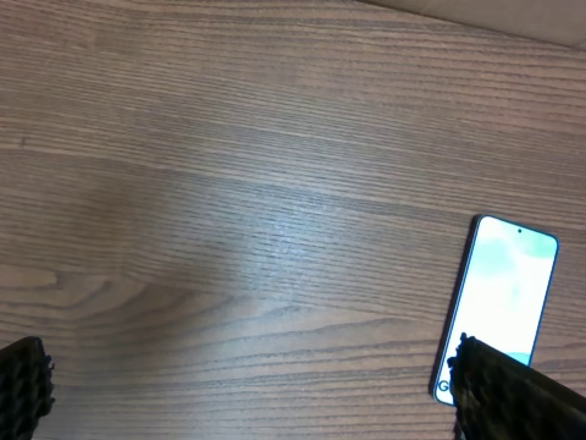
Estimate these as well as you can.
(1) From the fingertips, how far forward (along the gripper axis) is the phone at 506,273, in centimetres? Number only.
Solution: 20.3
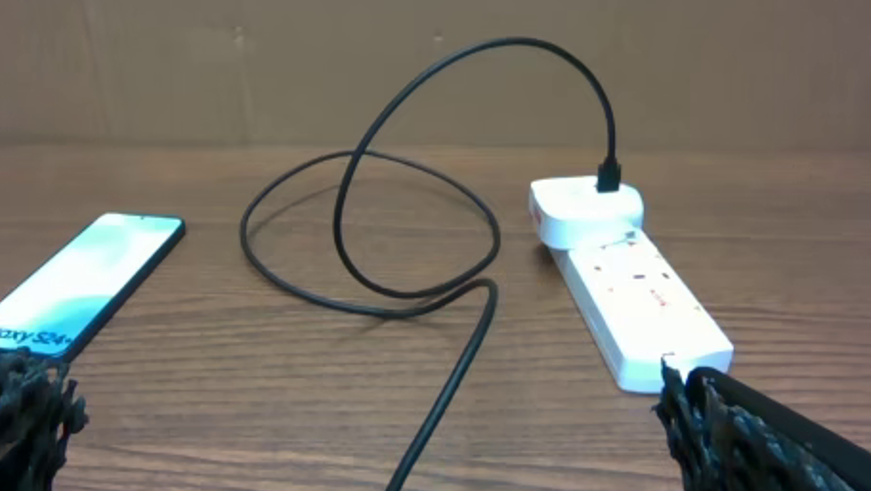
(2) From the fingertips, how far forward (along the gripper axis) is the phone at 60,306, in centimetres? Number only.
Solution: 25.0
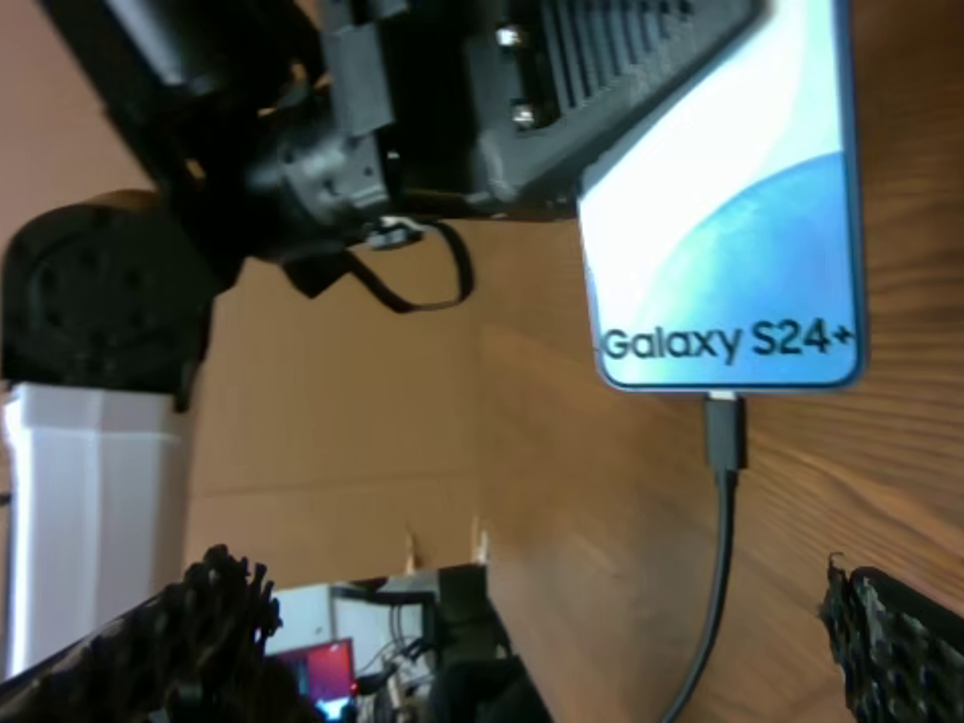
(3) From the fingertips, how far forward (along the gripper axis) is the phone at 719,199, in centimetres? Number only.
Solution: 10.0
